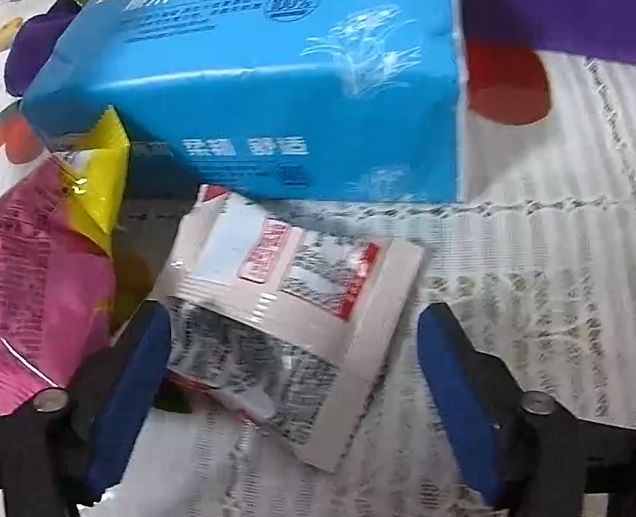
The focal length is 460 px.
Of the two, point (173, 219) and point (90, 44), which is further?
point (173, 219)

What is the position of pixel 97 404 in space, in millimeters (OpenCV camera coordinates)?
(-40, 28, 76)

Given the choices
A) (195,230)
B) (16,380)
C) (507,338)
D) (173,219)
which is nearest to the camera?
(16,380)

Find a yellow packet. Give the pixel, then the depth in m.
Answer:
(94, 175), 0.131 m

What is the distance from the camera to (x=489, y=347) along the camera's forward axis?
0.399 feet

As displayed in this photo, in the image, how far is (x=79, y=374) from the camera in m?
0.084

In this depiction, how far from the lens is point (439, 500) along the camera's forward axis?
104mm

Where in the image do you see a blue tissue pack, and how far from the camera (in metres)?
[271,70], 0.110 metres

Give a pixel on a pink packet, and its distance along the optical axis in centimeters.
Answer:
(23, 281), 10.7 centimeters

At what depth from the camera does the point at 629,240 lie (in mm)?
123

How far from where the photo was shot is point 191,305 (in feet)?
0.429

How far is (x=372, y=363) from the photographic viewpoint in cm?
12.5

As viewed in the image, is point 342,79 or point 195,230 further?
point 195,230

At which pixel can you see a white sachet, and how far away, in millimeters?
(293, 304), 120 millimeters

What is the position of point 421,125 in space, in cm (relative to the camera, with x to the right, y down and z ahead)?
(2.7, -3.4, 11.5)

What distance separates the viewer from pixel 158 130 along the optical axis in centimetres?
13.7

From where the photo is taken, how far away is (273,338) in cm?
11.8

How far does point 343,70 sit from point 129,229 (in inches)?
4.28

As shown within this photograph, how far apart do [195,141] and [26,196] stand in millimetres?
57

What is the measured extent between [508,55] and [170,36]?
134mm

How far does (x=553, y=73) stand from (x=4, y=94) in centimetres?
33.4
